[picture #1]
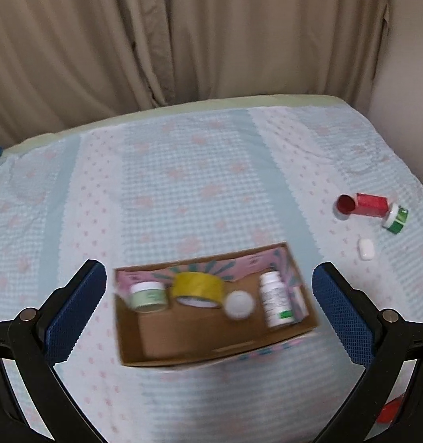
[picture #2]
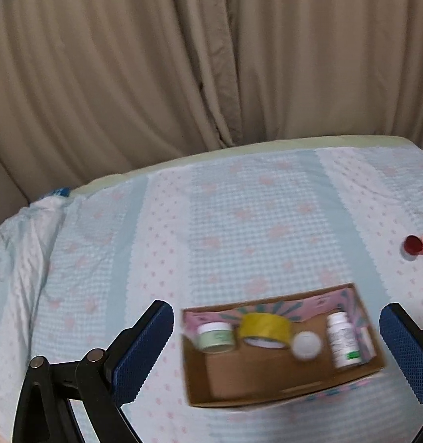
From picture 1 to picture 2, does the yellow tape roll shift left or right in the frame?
Right.
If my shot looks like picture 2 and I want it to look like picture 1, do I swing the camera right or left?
Right.
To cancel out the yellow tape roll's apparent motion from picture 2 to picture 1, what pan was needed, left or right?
Left.
